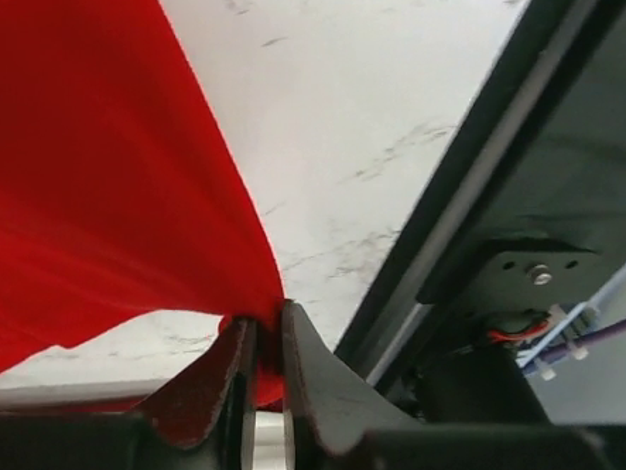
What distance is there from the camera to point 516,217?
0.262 m

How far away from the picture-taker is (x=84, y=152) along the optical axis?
0.503 ft

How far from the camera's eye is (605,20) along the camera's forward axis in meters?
0.193

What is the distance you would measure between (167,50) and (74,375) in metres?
0.191

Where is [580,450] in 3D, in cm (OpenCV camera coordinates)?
(1.6, 1.3, 3.4)

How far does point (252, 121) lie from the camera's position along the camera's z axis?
0.184 metres

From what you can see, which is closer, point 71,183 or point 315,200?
point 71,183

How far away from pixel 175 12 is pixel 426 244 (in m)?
0.166

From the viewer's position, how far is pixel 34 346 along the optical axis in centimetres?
22.6

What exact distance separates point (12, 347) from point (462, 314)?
22.1 cm

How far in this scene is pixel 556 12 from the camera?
188 mm

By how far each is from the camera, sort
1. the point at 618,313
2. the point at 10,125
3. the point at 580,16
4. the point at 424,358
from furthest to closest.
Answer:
the point at 618,313 > the point at 424,358 > the point at 580,16 > the point at 10,125

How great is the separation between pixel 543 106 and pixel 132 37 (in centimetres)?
15.5

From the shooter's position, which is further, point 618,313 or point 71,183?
point 618,313

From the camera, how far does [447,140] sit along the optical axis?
8.55 inches

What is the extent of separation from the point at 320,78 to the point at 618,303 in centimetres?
28.0

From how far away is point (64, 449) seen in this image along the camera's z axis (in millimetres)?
32

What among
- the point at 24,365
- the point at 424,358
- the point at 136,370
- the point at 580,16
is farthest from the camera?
the point at 424,358

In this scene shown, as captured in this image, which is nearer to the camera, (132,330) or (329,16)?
(329,16)

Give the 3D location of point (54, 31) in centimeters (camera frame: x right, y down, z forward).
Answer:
(-6.4, -5.0, 13.3)

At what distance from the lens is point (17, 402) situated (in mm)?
269

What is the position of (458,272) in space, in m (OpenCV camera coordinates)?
(0.073, 0.019, 0.285)

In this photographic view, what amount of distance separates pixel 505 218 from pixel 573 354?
0.186 m
